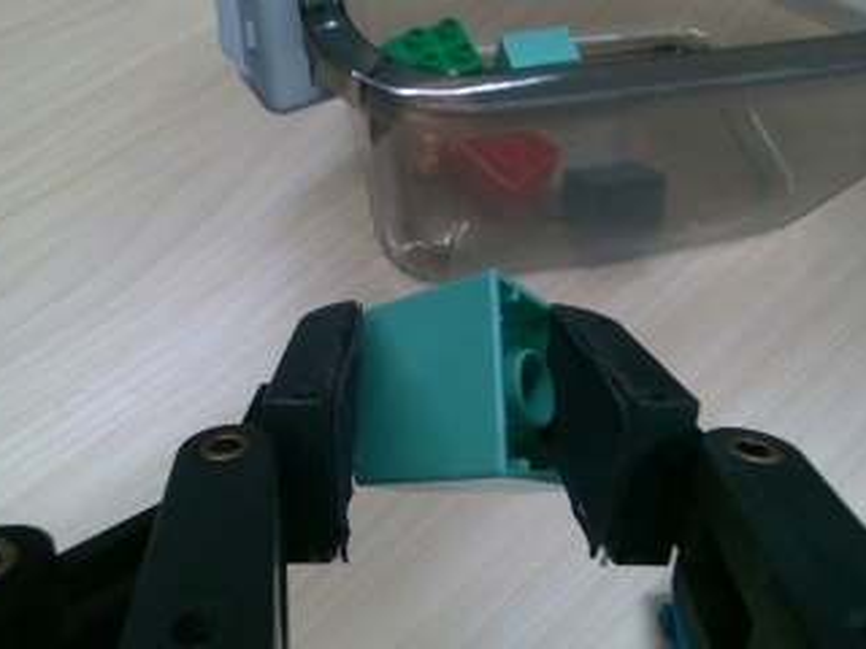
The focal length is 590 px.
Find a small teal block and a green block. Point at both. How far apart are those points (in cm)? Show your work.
Small teal block: at (542, 47), depth ~ 25.6 cm
Green block: at (437, 47), depth ~ 26.9 cm
Difference in the image plane ~ 4.6 cm
Depth difference = 26.9 - 25.6 = 1.3 cm
Total distance = sqrt(difference in the image plane**2 + depth difference**2) = sqrt(4.6**2 + 1.3**2) = 4.8 cm
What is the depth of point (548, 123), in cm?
13.1
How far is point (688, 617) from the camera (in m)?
0.070
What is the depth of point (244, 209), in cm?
26.2
